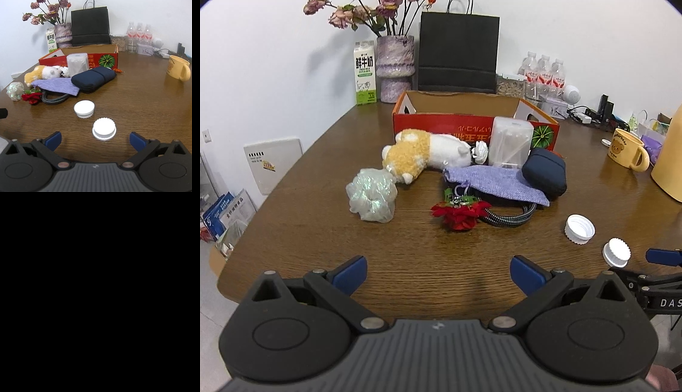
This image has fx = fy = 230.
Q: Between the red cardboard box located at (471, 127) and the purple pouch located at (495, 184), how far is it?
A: 155 mm
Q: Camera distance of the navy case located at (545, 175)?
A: 292 mm
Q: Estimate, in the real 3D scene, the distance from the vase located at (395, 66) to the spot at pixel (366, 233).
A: 600 mm
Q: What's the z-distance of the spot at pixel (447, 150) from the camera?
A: 328 mm
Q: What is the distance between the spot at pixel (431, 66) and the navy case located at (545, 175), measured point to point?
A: 555 mm
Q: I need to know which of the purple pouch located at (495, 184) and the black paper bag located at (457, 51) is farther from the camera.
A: the black paper bag
